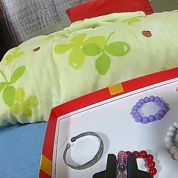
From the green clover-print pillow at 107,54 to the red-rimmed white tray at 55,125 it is 16cm.
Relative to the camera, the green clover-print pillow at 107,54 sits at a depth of 30cm.
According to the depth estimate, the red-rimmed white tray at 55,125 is 29cm from the camera.
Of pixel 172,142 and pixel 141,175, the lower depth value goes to pixel 141,175.
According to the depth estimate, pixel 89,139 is 24cm from the camera.
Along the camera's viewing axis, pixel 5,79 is 34cm out.
